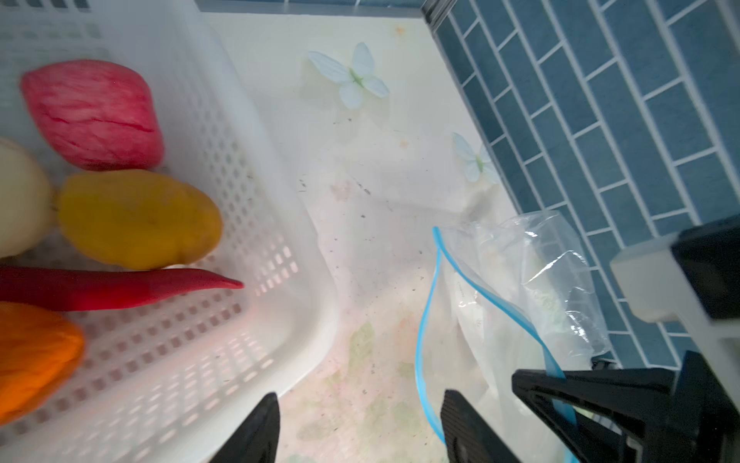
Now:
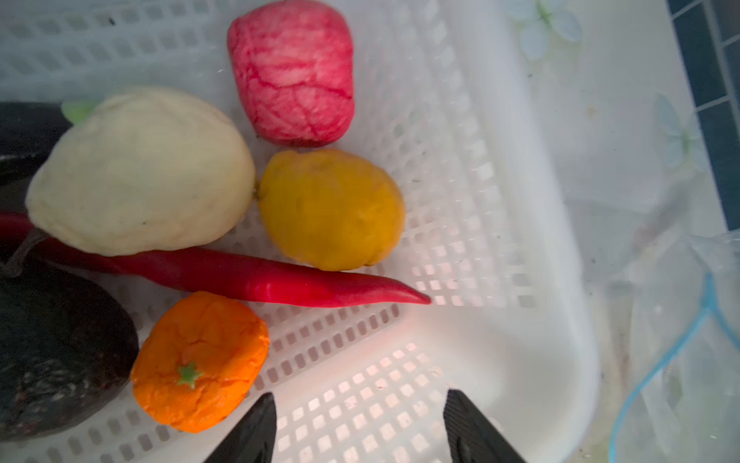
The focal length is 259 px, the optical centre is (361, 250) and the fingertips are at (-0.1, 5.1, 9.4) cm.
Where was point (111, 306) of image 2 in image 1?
out of view
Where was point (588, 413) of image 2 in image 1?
[333, 335]
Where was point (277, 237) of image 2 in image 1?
[77, 243]
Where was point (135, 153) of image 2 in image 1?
out of view
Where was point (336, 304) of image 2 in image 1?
[153, 299]
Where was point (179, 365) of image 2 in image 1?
out of view
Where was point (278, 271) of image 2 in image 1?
[91, 277]
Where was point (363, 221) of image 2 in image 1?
[156, 220]
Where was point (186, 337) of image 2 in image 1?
out of view
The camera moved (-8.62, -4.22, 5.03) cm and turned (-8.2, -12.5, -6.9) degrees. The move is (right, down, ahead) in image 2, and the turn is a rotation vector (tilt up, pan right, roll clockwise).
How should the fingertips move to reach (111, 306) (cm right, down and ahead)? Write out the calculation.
Same point in image 1: out of view, so can't triangulate
Depth ≈ 13.4 cm
Right of the camera ≈ -12.9 cm
Down from the camera ≈ 2.6 cm
Offset = (right, down, depth) − fingertips = (-12.9, 2.6, 13.4) − (-0.1, 5.1, 9.4) = (-12.8, -2.5, 4.0) cm
Is that point where the fingertips would close? no
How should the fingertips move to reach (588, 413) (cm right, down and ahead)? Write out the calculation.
Same point in image 1: (333, 335)
Lens distortion: small
Without the rotation = (333, 335) rotated by (8.2, 12.5, 6.9) degrees = (382, 295)
Shift in x = 382 − 588 = -206 px
Pixels from centre = 382 − 361 = 21 px
Depth = (focal length × move right − pixels from centre × move ahead) ÷ shift = (259 × (-8.62) − 21 × 5.03) ÷ (-206) = (-2232.58 − 105.63) ÷ (-206) = -2338.21 ÷ (-206) = 11.4 cm
Right of the camera ≈ 10.1 cm
Down from the camera ≈ 6.6 cm
Offset = (right, down, depth) − fingertips = (10.1, 6.6, 11.4) − (-0.1, 5.1, 9.4) = (10.2, 1.5, 2.0) cm
Is that point where the fingertips would close? no
